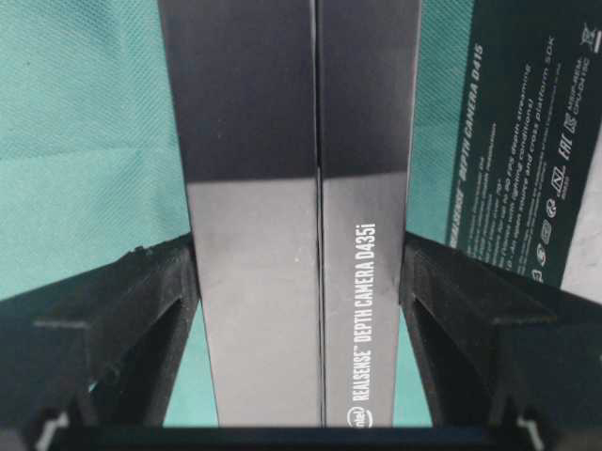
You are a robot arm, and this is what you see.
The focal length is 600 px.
Q: What's the camera depth reading for point (442, 30) (cm)?
A: 21.3 cm.
Q: What's the camera depth reading for point (427, 171) (cm)?
A: 24.2 cm.
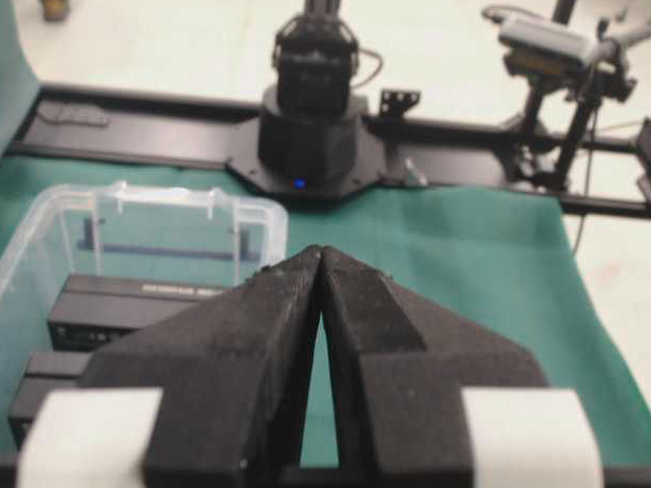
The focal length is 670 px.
Q: What's the camera depth reading for point (490, 195) (cm)?
A: 81.4 cm.
Q: What's the camera depth reading for point (264, 11) (cm)?
A: 279.6 cm.
